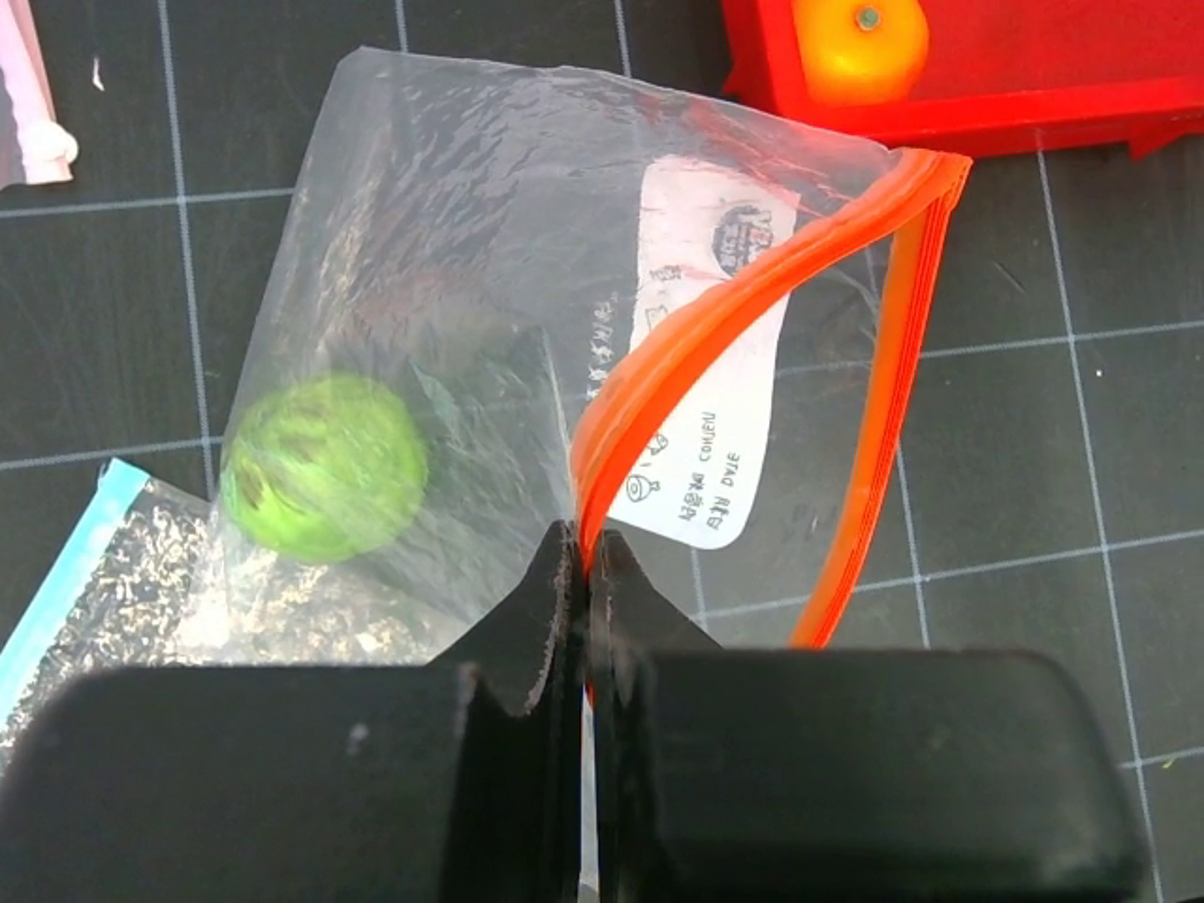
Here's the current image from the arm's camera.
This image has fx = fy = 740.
- If this image were projected onto a thin translucent screen, which side of the white label at (708, 217) would the light green fruit at (324, 475) seem to be on, right or left, to someone standing beside the projector?
= left
- If the gripper were directly over the white label at (708, 217) but should be over the light green fruit at (324, 475), which way should it shift to correct the error, right or left?
= left
